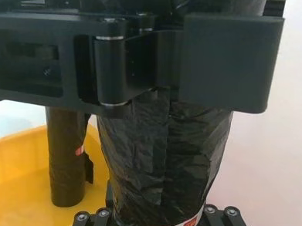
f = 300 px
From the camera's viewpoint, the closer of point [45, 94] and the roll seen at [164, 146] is point [45, 94].
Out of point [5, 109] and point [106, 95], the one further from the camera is point [5, 109].
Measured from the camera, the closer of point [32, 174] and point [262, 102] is point [262, 102].
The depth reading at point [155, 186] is ninety-nine millimetres.
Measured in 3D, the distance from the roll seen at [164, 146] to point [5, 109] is five hundred twenty-eight millimetres.
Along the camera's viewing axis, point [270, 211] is two hundred ninety-one millimetres out.
